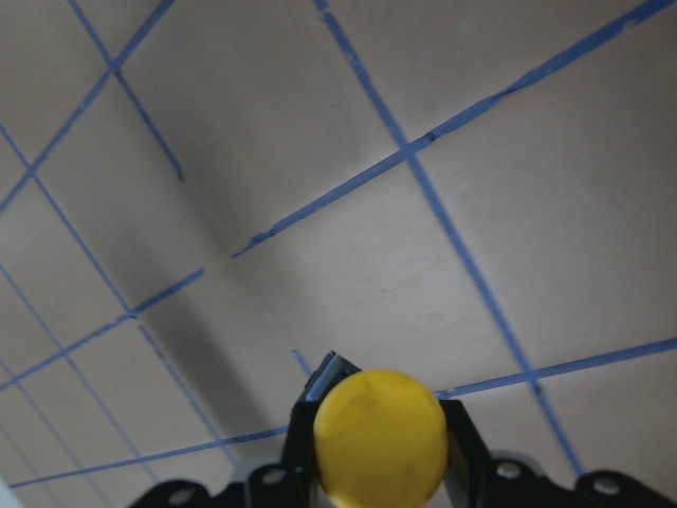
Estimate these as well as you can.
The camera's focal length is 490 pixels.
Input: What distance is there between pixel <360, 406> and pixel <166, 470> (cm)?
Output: 85
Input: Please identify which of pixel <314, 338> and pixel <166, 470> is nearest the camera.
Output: pixel <314, 338>
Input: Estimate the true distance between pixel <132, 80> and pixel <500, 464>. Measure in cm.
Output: 53
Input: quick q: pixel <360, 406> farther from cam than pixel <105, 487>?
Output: no
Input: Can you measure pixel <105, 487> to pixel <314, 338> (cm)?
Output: 74
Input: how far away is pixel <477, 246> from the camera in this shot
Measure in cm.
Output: 43
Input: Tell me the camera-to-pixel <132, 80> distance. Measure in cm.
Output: 52
